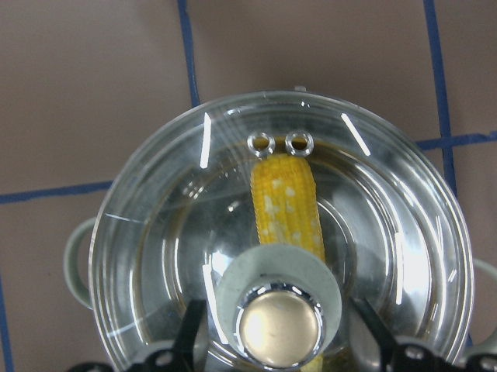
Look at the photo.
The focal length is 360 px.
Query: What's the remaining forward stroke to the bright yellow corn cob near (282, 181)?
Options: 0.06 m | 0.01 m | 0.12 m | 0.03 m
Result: 0.12 m
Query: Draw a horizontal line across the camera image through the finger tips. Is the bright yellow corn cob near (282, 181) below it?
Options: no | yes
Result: no
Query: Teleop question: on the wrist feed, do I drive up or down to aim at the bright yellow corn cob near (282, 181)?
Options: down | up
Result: up
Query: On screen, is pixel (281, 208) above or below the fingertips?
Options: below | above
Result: above
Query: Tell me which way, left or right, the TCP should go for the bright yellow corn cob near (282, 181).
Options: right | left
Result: right
